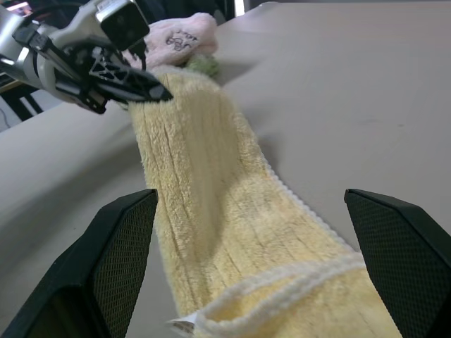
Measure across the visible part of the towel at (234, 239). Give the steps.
True span ≈ 11.9 cm
Edge pixels: (172, 292), (291, 193)
Span in the image = √((291 - 172)² + (292 - 193)²) = 155 px
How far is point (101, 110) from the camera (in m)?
0.29
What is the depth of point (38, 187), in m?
0.35
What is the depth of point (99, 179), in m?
0.33
